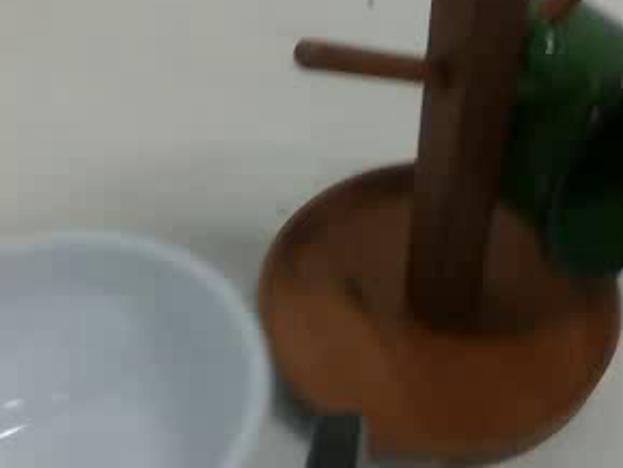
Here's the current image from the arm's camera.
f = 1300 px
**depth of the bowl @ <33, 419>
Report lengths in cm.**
In camera coordinates, the bowl @ <33, 419> has a depth of 47.5 centimetres.

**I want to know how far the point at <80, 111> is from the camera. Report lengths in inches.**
The point at <80, 111> lies at roughly 24.4 inches from the camera.

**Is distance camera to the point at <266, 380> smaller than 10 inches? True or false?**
false

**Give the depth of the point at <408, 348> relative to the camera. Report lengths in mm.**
Measured from the camera, the point at <408, 348> is 512 millimetres away.

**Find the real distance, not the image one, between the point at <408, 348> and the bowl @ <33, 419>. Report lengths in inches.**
Measured point to point, the point at <408, 348> and the bowl @ <33, 419> are 5.6 inches apart.

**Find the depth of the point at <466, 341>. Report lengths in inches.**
The point at <466, 341> appears at a camera distance of 20.2 inches.

